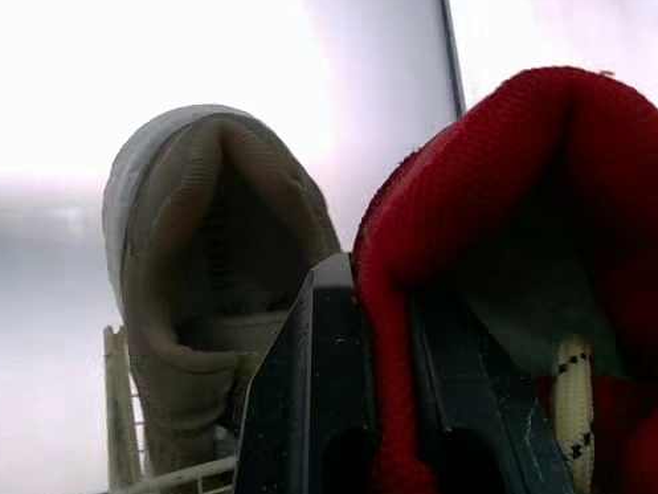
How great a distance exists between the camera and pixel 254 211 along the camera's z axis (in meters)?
0.189

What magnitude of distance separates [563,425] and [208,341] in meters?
0.138

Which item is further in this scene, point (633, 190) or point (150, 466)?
point (150, 466)

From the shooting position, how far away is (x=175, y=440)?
6.87 inches

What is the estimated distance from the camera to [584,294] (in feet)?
0.280

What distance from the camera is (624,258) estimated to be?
0.256ft

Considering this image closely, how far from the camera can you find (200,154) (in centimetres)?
16.0

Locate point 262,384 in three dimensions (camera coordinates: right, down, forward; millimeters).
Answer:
(-8, 17, 64)

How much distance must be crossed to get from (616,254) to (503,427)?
0.036 m

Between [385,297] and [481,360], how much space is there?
0.014m

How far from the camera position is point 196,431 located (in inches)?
6.90

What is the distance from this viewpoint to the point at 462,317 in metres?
0.072

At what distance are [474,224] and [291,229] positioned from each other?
4.94 inches

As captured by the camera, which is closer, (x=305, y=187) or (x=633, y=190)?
(x=633, y=190)

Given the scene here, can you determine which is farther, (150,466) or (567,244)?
(150,466)

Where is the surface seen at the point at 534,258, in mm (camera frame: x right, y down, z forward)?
(34, 2, 86)

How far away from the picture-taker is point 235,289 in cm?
19.6

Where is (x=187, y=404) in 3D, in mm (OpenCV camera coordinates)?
(-46, 51, 170)

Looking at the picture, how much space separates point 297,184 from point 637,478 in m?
0.127

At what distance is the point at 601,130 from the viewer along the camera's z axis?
0.066 m

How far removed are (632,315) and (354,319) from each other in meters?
0.045
